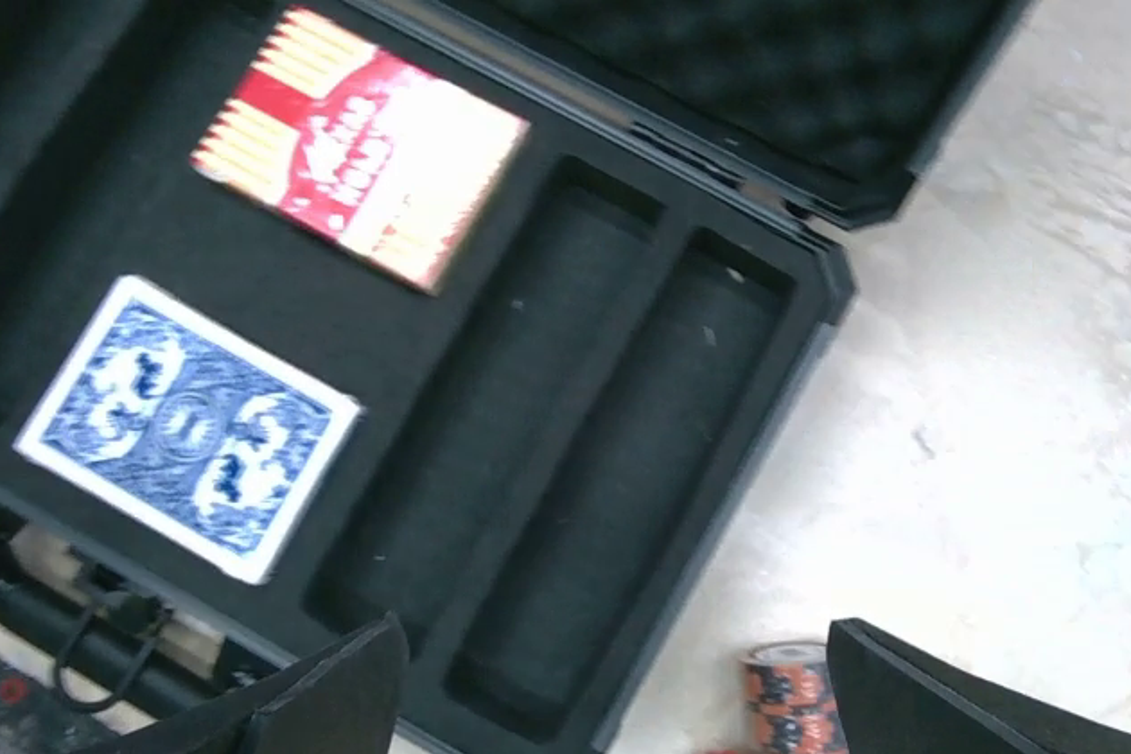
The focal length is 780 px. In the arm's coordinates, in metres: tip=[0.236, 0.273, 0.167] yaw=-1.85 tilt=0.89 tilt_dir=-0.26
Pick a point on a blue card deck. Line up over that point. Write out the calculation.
Blue card deck: pixel (185, 426)
Spot straight below the gripper: (626, 600)
Gap right in the image ≈ -0.139 m
Gap up in the image ≈ 0.056 m
Image right, in the arm's axes = (cos(yaw), sin(yaw)) = (cos(-1.85), sin(-1.85)) = (-0.276, -0.961)
Image up, in the arm's axes = (-sin(yaw), cos(yaw)) = (0.961, -0.276)
Move = gap right × image right + gap up × image up = -0.139 × (-0.276, -0.961) + 0.056 × (0.961, -0.276) = (0.092, 0.118) m
Target = tip + move = (0.236, 0.273) + (0.092, 0.118) = (0.328, 0.391) m
Length of the move = √(0.092² + 0.118²) = 0.150 m
Lined up before moving (within 0.02 m)? 0.150 ≥ 0.02, so no
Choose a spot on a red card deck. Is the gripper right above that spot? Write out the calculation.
Red card deck: pixel (359, 144)
Spot straight below the gripper: (626, 600)
Gap right in the image ≈ -0.086 m
Gap up in the image ≈ 0.148 m
Image right, in the arm's axes = (cos(yaw), sin(yaw)) = (cos(-1.85), sin(-1.85)) = (-0.276, -0.961)
Image up, in the arm's axes = (-sin(yaw), cos(yaw)) = (0.961, -0.276)
Move = gap right × image right + gap up × image up = -0.086 × (-0.276, -0.961) + 0.148 × (0.961, -0.276) = (0.166, 0.042) m
Target = tip + move = (0.236, 0.273) + (0.166, 0.042) = (0.402, 0.315) m
Length of the move = √(0.166² + 0.042²) = 0.171 m
Lined up (within 0.02 m)? 0.171 ≥ 0.02, so no
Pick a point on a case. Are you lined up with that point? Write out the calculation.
Case: pixel (575, 386)
Spot straight below the gripper: (626, 600)
Gap right in the image ≈ -0.016 m
Gap up in the image ≈ 0.069 m
Image right, in the arm's axes = (cos(yaw), sin(yaw)) = (cos(-1.85), sin(-1.85)) = (-0.276, -0.961)
Image up, in the arm's axes = (-sin(yaw), cos(yaw)) = (0.961, -0.276)
Move = gap right × image right + gap up × image up = -0.016 × (-0.276, -0.961) + 0.069 × (0.961, -0.276) = (0.071, -0.004) m
Target = tip + move = (0.236, 0.273) + (0.071, -0.004) = (0.307, 0.269) m
Length of the move = √(0.071² + (-0.004)²) = 0.071 m
Lined up (within 0.02 m)? 0.071 ≥ 0.02, so no
